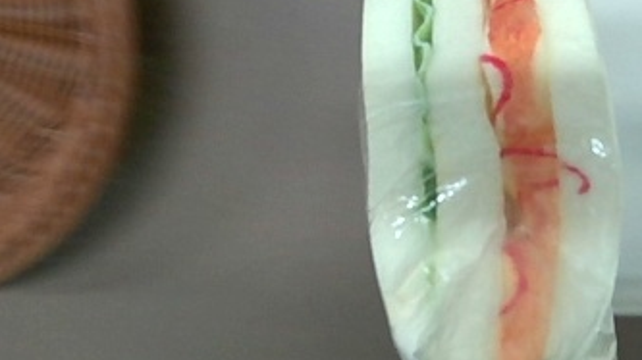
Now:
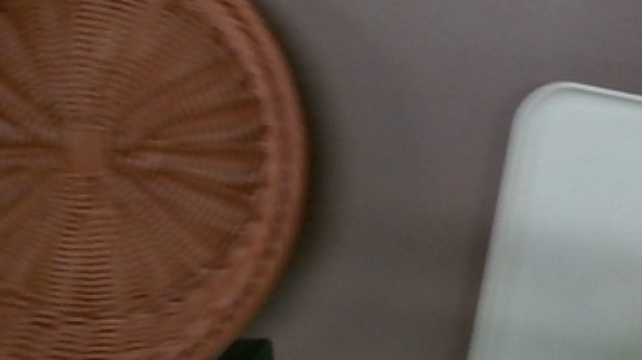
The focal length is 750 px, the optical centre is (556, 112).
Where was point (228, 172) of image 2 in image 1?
[43, 5]
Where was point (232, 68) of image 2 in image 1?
out of view
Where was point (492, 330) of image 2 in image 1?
hidden
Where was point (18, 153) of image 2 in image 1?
out of view
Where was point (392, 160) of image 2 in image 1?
out of view
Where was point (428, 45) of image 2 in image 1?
out of view
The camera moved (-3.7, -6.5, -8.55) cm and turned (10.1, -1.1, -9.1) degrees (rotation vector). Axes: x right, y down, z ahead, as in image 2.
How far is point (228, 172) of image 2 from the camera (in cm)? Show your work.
Match in image 1: (43, 5)
Lens distortion: small
With the camera's turn undone = (43, 5) rotated by (-10.1, 1.1, 9.1) degrees = (85, 62)
Disparity in x = 85 - 228 = -143 px
Pixels from centre = 85 - 556 = -471 px
Depth = (focal length * move right - pixels from centre * move ahead) / disparity = (750 * (-3.7) - (-471) * (-8.55)) / (-143) = (-2775 - 4027.05) / (-143) = -6802.05 / (-143) = 47.6 cm
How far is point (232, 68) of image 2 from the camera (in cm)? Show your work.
Match in image 1: out of view, so can't triangulate
Depth ≈ 47.1 cm
